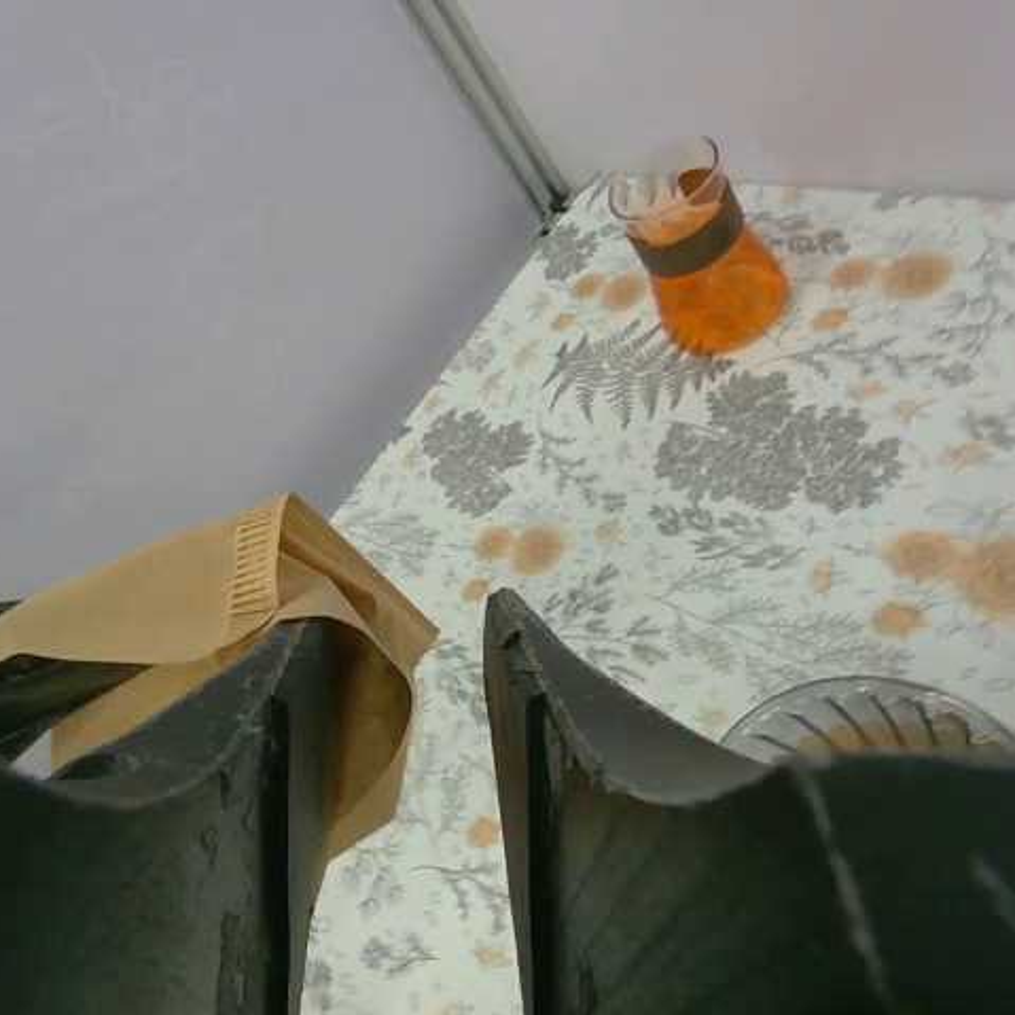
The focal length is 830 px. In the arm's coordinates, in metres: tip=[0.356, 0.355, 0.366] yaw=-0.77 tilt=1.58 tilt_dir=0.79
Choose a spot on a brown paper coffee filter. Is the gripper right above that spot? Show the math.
Brown paper coffee filter: at (181, 604)
Where the gripper would land: (408, 609)
Gap right in the picture: about -0.026 m
Gap up in the picture: about -0.006 m
Picture right, in the arm's axes = (cos(yaw), sin(yaw)) = (cos(-0.77), sin(-0.77)) = (0.718, -0.696)
Picture up, in the arm's axes = (-sin(yaw), cos(yaw)) = (0.696, 0.718)
Move = gap right * picture right + gap up * picture up = -0.026 * (0.718, -0.696) + (-0.006) * (0.696, 0.718) = (-0.023, 0.014) m
Goal = tip + move = (0.356, 0.355) + (-0.023, 0.014) = (0.333, 0.369) m
Length of the move = sqrt((-0.023)^2 + 0.014^2) = 0.027 m
Lined up (within 0.02 m)? 0.027 >= 0.02, so no
